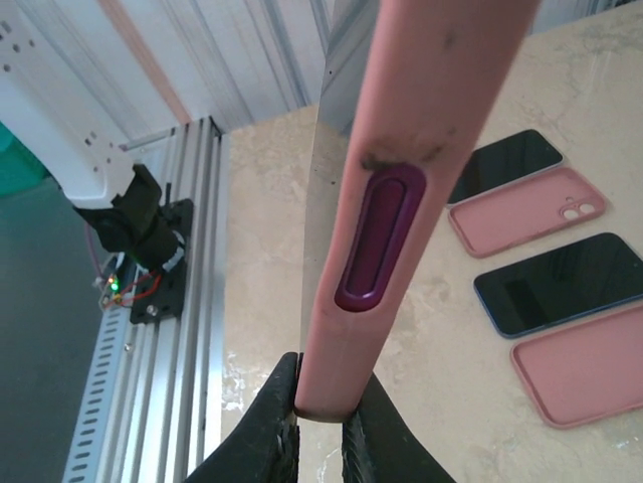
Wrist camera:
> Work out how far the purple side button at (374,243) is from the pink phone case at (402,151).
The distance is about 1.3 centimetres.
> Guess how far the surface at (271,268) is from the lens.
The camera is 49.4 centimetres from the surface at (271,268).
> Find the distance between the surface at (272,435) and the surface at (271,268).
~43.4 centimetres
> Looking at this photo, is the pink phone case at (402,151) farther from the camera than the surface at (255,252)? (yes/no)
no
